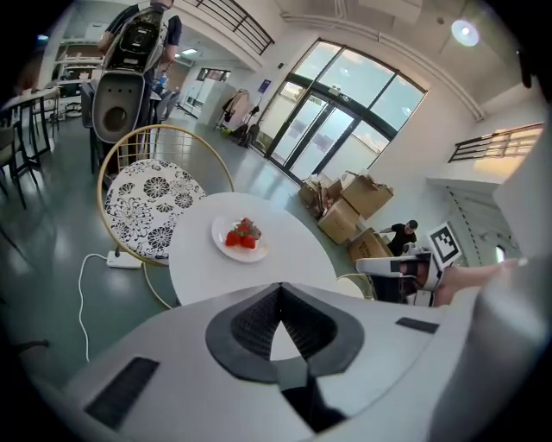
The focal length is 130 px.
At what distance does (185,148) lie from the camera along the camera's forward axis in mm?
2058

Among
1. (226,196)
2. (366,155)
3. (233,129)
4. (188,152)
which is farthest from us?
(233,129)

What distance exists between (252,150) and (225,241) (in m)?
4.221

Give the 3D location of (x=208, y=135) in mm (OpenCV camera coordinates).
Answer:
(-1887, -2298, 2939)

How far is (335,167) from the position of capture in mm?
3162

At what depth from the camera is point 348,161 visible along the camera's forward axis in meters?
2.974

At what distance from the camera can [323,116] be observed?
2.896 meters

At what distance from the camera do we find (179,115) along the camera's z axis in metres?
2.908

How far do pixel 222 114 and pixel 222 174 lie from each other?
2979 millimetres

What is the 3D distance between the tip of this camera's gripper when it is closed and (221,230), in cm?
23.6

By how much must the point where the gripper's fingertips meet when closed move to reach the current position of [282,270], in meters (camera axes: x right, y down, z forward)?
(0.004, 0.077, 0.209)

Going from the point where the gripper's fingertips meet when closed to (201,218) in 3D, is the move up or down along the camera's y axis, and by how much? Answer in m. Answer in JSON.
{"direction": "up", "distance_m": 0.055}

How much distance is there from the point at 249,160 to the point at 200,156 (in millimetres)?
1339

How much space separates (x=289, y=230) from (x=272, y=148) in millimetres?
3980

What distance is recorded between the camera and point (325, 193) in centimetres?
268.2

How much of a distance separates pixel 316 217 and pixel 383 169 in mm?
1954

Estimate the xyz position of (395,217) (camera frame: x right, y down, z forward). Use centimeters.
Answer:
(279.6, -5.9, 248.8)

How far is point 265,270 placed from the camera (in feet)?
0.954

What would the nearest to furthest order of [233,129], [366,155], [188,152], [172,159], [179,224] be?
1. [179,224]
2. [172,159]
3. [188,152]
4. [366,155]
5. [233,129]

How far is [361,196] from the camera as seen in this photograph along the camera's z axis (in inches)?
90.83

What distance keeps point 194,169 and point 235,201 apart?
2003 mm

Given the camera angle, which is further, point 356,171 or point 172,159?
point 356,171

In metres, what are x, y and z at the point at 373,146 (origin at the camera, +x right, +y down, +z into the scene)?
(2.392, -1.828, 2.567)

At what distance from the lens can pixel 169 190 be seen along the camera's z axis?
1.411 ft

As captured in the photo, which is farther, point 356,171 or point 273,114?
point 273,114

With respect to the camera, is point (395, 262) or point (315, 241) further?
point (315, 241)

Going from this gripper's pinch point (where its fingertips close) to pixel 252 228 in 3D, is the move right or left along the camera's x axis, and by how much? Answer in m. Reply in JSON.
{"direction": "left", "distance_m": 0.070}
